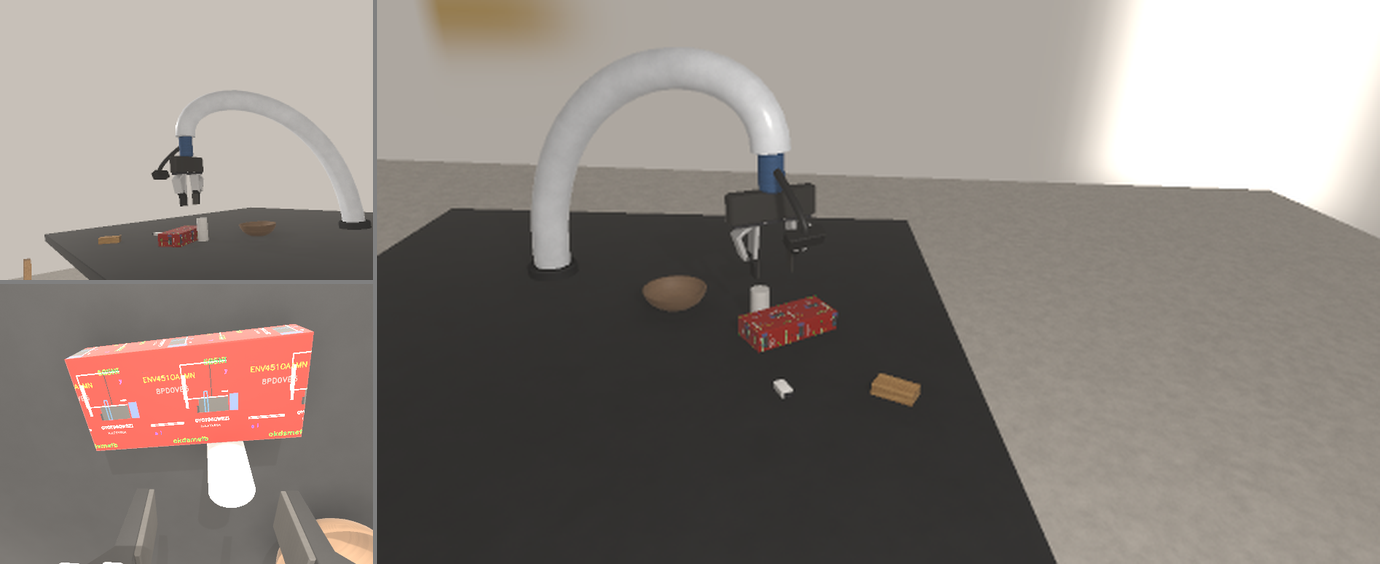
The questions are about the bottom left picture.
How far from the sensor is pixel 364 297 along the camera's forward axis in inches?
6.51

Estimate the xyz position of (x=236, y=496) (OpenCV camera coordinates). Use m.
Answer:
(0.034, 0.050, 0.170)

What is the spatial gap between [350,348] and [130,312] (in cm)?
16.2

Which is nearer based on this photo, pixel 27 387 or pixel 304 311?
pixel 304 311

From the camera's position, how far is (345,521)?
234 millimetres

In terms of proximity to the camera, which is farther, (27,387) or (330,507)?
(330,507)

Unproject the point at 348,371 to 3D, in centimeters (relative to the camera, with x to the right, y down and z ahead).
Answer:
(12.3, -4.0, 18.9)

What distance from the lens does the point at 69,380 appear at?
0.206 m

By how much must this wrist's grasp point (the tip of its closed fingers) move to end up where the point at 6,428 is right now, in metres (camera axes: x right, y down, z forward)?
(-0.182, -0.037, 0.112)

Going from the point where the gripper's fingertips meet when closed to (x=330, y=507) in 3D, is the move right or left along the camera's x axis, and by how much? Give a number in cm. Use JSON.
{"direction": "right", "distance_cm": 13.5}

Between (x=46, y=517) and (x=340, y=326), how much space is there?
13.55 inches

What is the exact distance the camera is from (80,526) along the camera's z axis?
0.294 meters

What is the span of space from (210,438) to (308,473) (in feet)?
0.391

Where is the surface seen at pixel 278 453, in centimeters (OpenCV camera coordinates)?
(8.5, 2.7, 22.9)

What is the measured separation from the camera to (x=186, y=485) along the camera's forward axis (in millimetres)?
254

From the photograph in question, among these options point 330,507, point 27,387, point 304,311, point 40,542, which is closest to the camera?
point 304,311

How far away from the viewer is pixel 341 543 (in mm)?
278

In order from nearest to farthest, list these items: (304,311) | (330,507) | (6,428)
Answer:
(304,311), (6,428), (330,507)

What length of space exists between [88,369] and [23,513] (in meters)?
0.226

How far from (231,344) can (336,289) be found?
0.273ft

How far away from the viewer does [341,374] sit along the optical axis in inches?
7.50

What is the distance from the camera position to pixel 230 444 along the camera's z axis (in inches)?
7.45

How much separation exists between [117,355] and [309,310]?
13.3 cm

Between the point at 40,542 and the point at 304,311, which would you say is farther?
the point at 40,542

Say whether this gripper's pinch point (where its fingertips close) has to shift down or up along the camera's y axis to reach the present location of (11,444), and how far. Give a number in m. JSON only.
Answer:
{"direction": "up", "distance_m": 0.020}

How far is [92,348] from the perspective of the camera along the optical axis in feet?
0.601

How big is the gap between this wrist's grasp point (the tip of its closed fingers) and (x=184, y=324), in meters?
0.128
